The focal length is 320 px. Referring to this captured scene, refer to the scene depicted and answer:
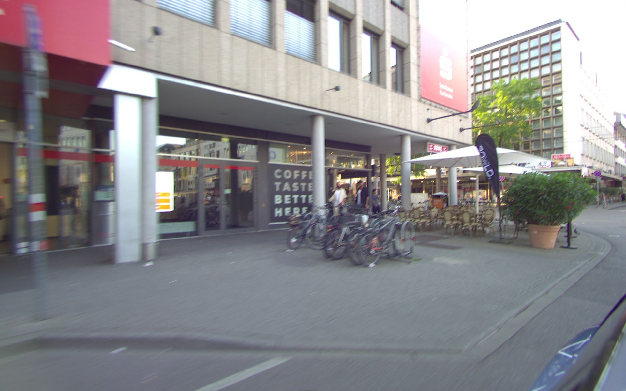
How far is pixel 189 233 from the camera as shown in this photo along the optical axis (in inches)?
456

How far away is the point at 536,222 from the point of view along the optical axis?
870 centimetres

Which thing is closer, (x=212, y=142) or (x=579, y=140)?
(x=212, y=142)

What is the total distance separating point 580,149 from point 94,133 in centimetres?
4216

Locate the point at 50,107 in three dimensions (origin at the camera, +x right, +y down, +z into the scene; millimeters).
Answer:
(-6076, -1913, 7620)

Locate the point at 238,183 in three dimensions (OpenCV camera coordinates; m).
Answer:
(-3.10, -0.34, 14.22)

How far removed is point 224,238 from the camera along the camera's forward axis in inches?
397

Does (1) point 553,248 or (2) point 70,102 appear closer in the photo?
(2) point 70,102

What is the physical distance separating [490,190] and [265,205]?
3399 centimetres

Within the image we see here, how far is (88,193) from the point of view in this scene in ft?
29.3

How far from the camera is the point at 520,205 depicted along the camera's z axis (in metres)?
8.79

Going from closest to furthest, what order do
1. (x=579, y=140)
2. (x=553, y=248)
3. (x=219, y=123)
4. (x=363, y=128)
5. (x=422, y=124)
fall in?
(x=553, y=248) → (x=219, y=123) → (x=363, y=128) → (x=422, y=124) → (x=579, y=140)

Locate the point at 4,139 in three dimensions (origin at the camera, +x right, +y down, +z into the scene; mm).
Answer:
(-7008, -1149, 7462)

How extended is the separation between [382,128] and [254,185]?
5501mm

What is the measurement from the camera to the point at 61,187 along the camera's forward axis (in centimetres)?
843

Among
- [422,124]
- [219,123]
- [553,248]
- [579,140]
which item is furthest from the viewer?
[579,140]

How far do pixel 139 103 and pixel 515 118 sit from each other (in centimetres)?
3471

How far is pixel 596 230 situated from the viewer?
468 inches

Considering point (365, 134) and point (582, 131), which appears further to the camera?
point (582, 131)

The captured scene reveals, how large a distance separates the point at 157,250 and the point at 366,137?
10.1m

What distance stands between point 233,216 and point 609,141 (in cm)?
5651

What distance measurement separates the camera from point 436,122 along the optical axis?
14.7 meters

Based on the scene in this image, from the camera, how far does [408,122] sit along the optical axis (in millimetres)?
13179
